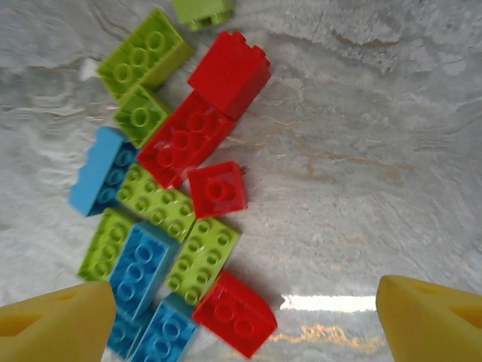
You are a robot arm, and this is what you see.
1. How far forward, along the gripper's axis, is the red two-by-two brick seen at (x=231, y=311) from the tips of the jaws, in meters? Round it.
It's 0.07 meters.
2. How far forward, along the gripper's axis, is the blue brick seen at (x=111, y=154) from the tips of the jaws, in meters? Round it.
It's 0.12 meters.
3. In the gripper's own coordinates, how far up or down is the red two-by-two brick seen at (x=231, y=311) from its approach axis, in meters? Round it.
The gripper should go 0.08 meters down.
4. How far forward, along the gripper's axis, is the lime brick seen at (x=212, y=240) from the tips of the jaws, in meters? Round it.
It's 0.10 meters.
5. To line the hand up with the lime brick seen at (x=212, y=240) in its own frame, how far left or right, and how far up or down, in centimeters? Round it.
It's 2 centimeters to the left and 5 centimeters down in the gripper's frame.
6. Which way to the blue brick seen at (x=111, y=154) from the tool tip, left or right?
Left for the blue brick seen at (x=111, y=154).
